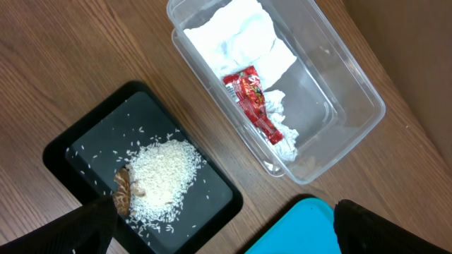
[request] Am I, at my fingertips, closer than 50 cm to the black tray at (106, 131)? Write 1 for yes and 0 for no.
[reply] 1
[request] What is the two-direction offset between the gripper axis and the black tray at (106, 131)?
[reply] 19.8 cm to the left, then 9.8 cm down
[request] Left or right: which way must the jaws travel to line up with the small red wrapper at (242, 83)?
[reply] right
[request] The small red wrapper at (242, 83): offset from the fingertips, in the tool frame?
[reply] 2.5 cm to the right, then 2.9 cm down, then 30.2 cm forward
